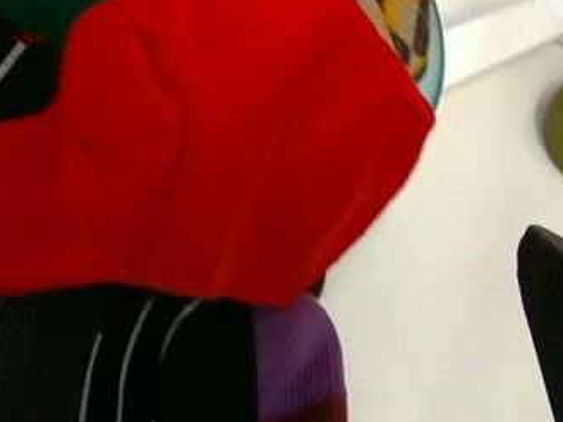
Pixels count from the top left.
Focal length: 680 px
nearer to lens (the point at column 64, row 419 / the point at column 385, row 403) ... The point at column 64, row 419
straight-line distance the point at column 399, row 48 to the red sock at column 170, row 144 ... 10.2 cm
Distance (the point at column 79, row 47, the point at column 323, row 7) ... 5.4 cm
